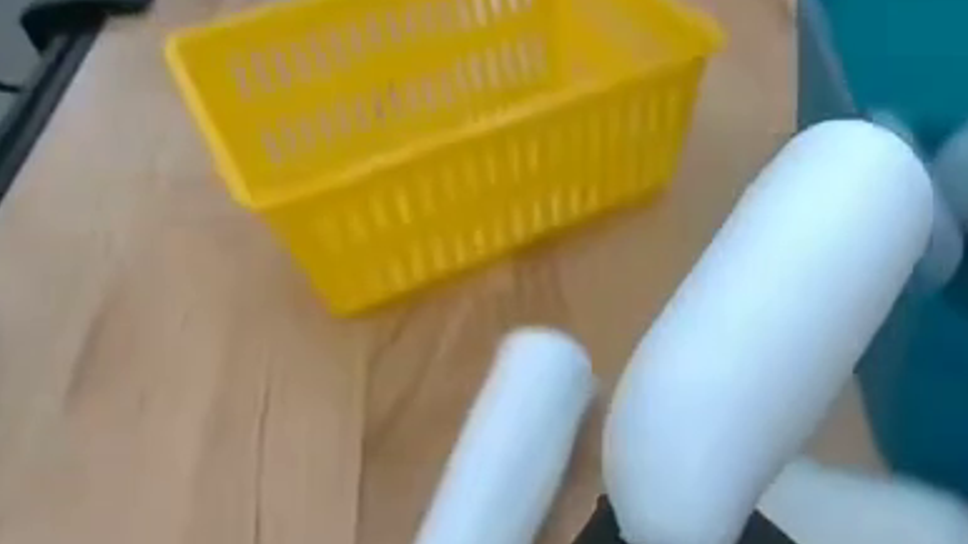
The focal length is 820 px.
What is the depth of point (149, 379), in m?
0.25
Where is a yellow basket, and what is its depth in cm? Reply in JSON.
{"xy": [442, 106], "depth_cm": 32.4}
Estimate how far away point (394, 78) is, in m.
0.31
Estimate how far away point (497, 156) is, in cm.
23.9
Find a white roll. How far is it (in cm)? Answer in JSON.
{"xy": [515, 444], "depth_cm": 20.1}
